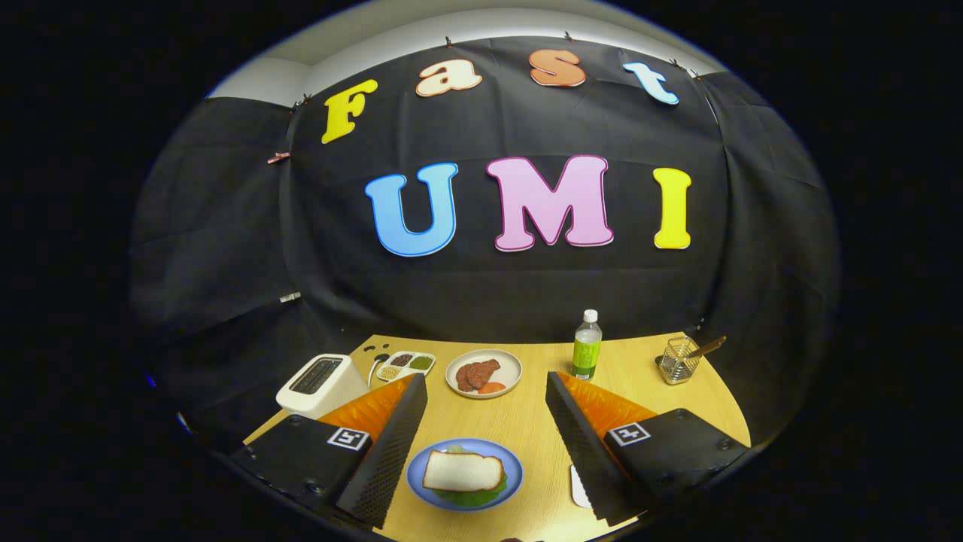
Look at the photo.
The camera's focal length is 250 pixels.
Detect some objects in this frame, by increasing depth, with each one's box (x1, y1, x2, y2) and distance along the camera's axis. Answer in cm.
white toaster: [276, 354, 369, 419]; 36.1 cm
metal wire basket: [659, 336, 701, 385]; 43.3 cm
green labeled bottle: [572, 309, 602, 380]; 48.5 cm
yellow letter I: [653, 168, 691, 249]; 56.1 cm
brown meat patty: [466, 359, 500, 390]; 58.0 cm
white plate: [445, 349, 522, 399]; 60.0 cm
pink letter M: [487, 155, 614, 251]; 62.4 cm
blue letter U: [365, 163, 457, 257]; 71.2 cm

